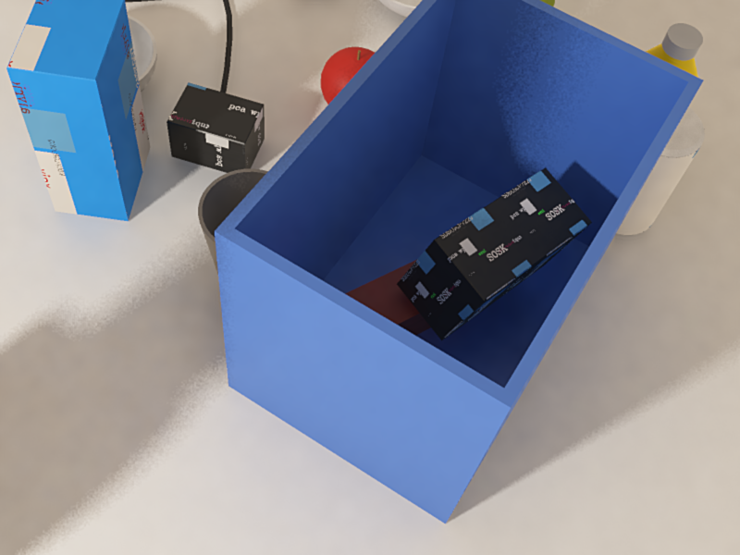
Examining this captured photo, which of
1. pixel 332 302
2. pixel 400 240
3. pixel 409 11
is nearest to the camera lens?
pixel 332 302

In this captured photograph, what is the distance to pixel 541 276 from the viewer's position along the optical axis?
81.1 centimetres

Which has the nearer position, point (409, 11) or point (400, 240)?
point (400, 240)

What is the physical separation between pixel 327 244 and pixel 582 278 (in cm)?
25.2

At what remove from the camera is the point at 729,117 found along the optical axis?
3.069ft

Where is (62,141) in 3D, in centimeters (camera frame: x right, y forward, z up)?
(-23.9, 71.7, 10.6)

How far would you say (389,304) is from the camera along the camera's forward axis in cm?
73.4

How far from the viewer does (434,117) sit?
2.692ft

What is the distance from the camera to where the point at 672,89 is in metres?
0.658

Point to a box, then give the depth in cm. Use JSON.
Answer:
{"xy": [82, 104], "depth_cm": 67.8}

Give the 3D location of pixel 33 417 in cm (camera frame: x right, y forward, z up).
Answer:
(-25.7, 70.4, -10.7)

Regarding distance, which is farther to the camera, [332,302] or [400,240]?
[400,240]

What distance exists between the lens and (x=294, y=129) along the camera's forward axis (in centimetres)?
87.5

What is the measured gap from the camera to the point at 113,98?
70.4 cm

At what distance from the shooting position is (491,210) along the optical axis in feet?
2.267

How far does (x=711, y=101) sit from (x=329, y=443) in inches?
21.52

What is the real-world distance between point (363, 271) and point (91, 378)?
0.241m

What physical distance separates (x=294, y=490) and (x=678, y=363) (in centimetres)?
34.2
